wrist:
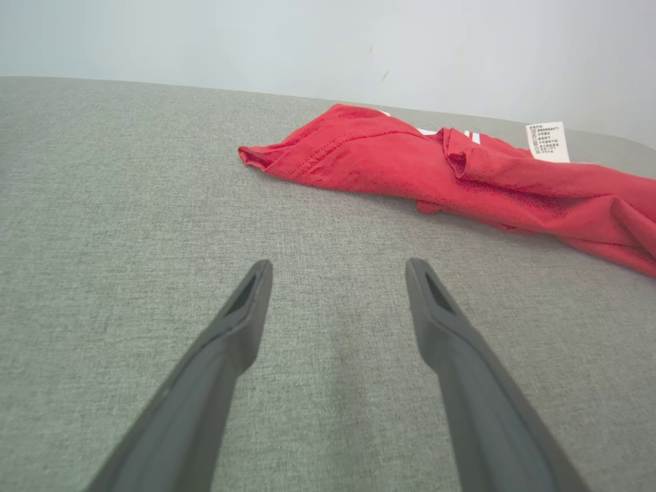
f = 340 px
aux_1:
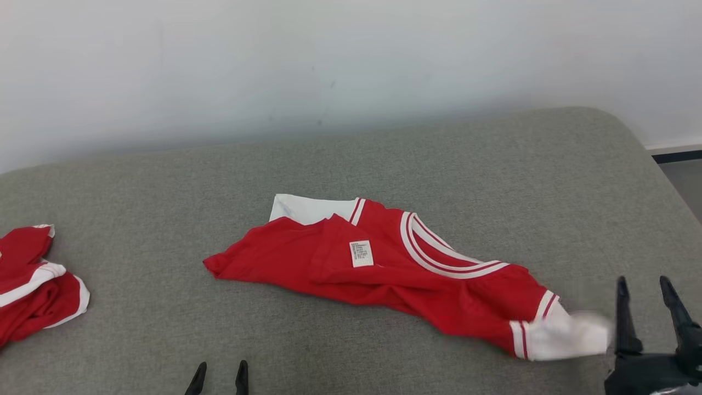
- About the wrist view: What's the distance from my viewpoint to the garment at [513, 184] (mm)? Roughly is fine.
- approx. 213 millimeters
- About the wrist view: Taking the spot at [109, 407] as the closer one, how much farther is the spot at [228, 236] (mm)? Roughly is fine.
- approx. 65 millimeters
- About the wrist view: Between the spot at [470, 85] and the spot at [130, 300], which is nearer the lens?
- the spot at [130, 300]
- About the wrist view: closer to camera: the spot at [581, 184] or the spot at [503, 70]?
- the spot at [581, 184]
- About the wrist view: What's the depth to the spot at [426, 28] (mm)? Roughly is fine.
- approx. 547 millimeters
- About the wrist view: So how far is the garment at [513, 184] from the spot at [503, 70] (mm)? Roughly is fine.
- approx. 528 millimeters
